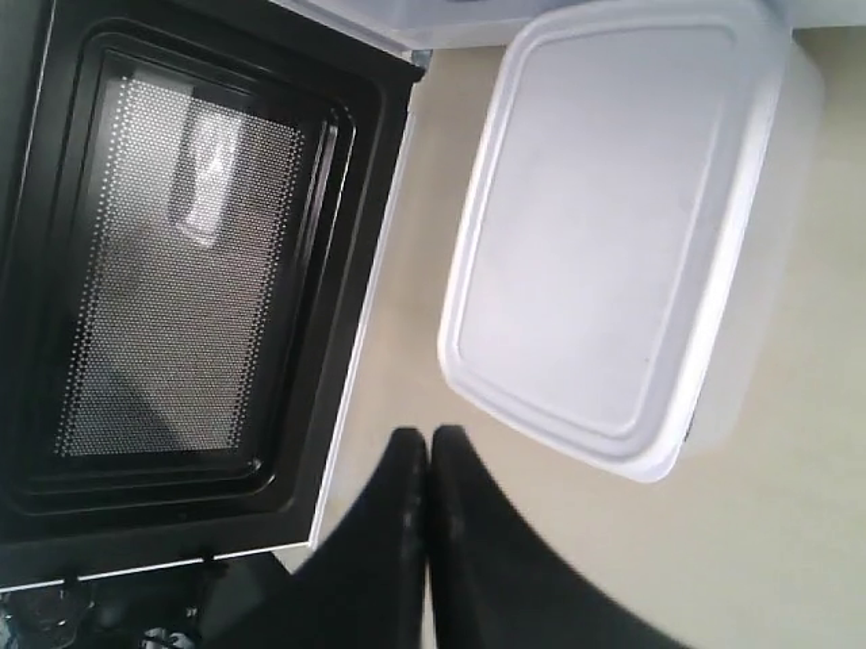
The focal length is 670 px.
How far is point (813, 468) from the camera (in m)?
0.256
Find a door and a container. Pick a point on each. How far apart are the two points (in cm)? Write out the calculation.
Door: at (191, 258), depth ≈ 41.3 cm
Container: at (609, 230), depth ≈ 27.0 cm
Difference in the image plane ≈ 22.0 cm
Depth difference = 41.3 − 27.0 = 14.3 cm
Distance = √(difference in the image plane² + depth difference²) = √(22.0² + 14.3²) = 26.2 cm
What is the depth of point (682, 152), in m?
0.250
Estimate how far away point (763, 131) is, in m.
0.233
